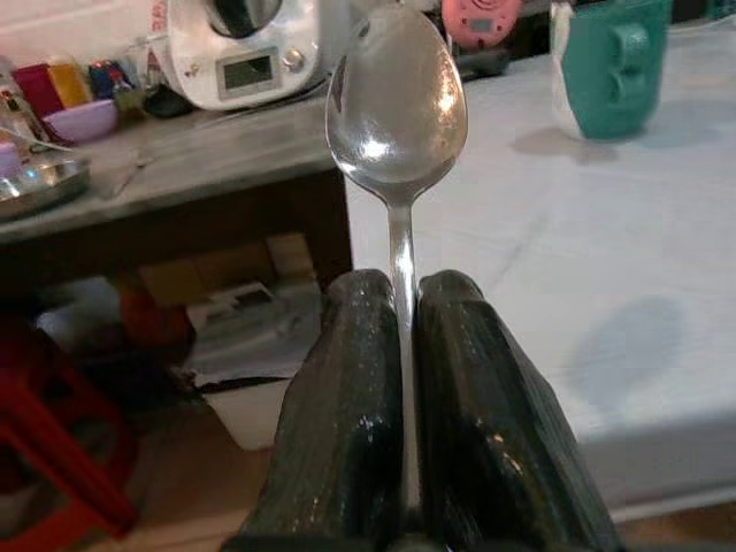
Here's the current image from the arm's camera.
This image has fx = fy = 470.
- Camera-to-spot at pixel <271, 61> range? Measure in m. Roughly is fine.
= 0.85
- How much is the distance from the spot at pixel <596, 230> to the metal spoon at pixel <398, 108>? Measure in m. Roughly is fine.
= 0.18
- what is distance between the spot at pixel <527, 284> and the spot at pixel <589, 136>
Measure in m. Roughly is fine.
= 0.21
